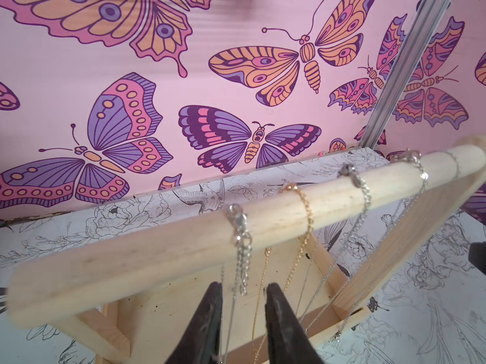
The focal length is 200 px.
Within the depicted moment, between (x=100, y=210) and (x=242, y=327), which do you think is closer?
(x=242, y=327)

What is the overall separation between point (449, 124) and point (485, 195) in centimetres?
16.4

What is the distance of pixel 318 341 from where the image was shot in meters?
0.246

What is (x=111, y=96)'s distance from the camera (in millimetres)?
325

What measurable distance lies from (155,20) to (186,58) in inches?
2.41

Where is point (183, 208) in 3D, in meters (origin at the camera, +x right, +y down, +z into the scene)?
(-0.114, 0.049, 0.397)

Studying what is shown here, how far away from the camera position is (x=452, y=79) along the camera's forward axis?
449 millimetres

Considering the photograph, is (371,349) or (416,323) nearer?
(371,349)

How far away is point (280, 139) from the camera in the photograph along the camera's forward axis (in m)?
0.519

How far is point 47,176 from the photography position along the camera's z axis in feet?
1.152

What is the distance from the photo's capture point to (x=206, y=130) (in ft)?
1.390

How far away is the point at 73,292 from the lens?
67 mm

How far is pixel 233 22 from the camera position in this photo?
1.098 feet

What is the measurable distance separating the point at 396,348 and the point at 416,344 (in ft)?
0.094

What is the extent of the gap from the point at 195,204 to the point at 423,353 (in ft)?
1.277

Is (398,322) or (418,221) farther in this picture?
(398,322)

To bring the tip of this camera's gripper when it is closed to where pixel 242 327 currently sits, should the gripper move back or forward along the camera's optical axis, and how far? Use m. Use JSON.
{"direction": "forward", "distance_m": 0.168}

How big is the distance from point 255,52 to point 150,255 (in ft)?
1.298

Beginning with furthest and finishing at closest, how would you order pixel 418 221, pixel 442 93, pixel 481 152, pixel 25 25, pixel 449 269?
1. pixel 442 93
2. pixel 449 269
3. pixel 25 25
4. pixel 418 221
5. pixel 481 152

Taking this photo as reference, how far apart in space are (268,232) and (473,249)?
0.174 meters

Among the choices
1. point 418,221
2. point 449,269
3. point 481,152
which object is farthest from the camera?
point 449,269

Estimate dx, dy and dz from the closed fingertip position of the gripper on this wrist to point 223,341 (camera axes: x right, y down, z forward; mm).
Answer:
(-25, 135, 156)

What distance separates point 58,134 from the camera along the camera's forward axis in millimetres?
324

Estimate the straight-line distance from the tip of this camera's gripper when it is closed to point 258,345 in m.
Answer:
0.209

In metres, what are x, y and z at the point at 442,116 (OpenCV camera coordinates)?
(0.477, -0.148, 0.480)

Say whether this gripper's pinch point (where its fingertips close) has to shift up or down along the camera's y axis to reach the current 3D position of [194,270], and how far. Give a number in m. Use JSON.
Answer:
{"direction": "up", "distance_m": 0.017}

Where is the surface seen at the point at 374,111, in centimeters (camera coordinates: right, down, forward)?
(39.1, -19.8, 59.6)
